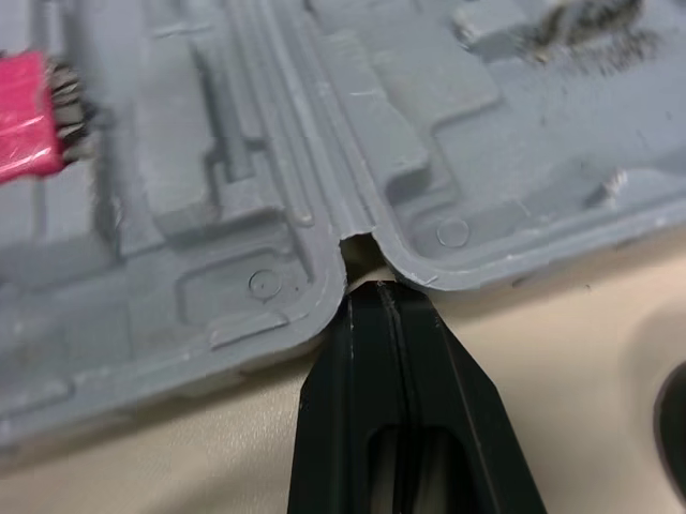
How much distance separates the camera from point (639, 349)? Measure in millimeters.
90 mm.
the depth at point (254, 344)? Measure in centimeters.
8.2 cm.
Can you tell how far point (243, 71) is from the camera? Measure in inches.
4.6 in.
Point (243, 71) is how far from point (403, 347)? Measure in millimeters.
90 mm.
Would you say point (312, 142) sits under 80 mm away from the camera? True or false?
False.
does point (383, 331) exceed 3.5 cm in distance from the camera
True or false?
True.
